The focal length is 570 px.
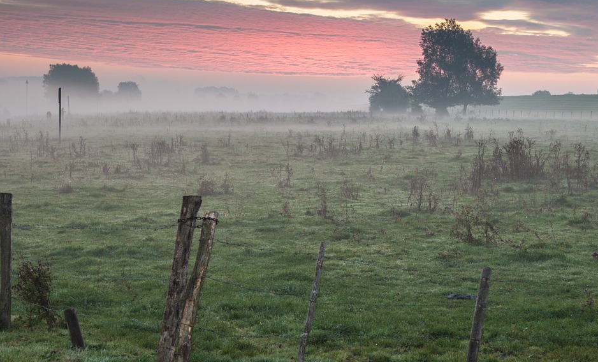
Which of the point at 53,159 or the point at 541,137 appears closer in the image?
the point at 53,159

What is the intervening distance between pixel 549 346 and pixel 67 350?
8.87m

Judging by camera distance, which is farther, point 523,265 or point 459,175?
point 459,175

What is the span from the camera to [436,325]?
12.1m

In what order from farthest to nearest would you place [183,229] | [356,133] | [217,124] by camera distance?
[217,124], [356,133], [183,229]

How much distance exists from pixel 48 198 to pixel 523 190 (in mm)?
23303

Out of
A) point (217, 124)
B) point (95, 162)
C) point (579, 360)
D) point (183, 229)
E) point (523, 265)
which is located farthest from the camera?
point (217, 124)

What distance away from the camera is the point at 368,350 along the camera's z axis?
1099 centimetres

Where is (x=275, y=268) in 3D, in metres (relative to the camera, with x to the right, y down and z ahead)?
(-0.68, 2.57, 16.72)

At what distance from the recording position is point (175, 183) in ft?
106

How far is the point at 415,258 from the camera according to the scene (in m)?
17.7

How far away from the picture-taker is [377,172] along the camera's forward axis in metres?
35.4

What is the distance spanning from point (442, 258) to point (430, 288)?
9.23 ft

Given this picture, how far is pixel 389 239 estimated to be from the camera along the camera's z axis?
20.1 m

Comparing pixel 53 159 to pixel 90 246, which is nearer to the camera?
pixel 90 246

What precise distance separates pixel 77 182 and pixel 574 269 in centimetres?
2587

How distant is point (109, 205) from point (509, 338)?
19960 millimetres

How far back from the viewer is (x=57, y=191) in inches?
1154

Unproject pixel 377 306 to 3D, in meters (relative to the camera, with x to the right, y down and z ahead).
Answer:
(1.88, 3.01, 13.60)

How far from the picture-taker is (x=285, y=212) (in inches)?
944

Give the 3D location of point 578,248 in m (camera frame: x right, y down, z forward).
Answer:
(9.13, 2.21, 18.27)

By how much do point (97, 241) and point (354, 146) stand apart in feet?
91.4

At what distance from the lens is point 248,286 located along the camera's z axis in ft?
48.3
